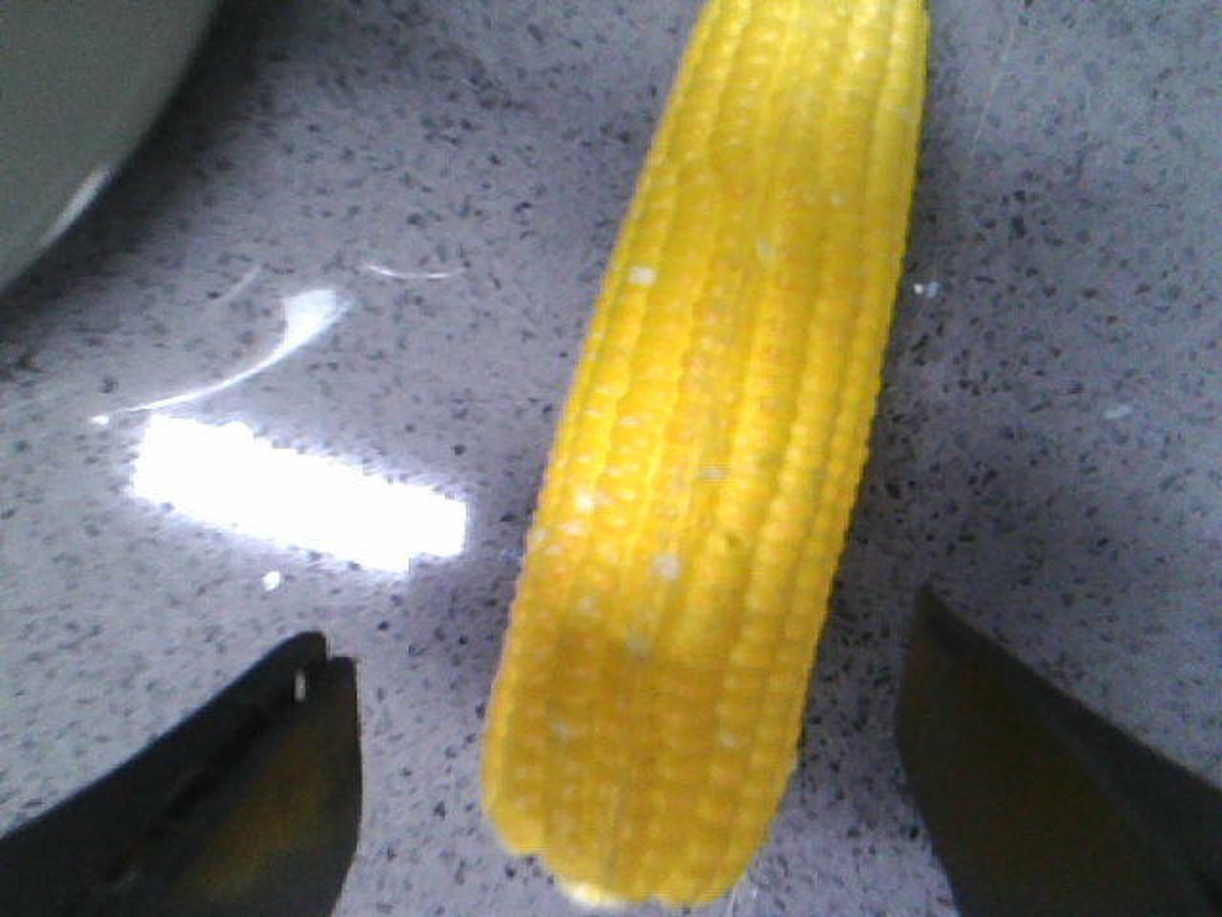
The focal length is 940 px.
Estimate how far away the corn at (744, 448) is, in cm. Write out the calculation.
Real size ≈ 4.7 cm
Endpoints: (565, 407), (857, 475)
Size in the image = sqrt((857 - 565)^2 + (475 - 407)^2) = 300 px
Distance from the camera = focal length * real size / size in the image = 940 * 4.7 / 300 = 14.7 cm
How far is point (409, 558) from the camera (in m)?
0.184
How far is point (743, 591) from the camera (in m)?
0.139
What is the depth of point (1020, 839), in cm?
8.7
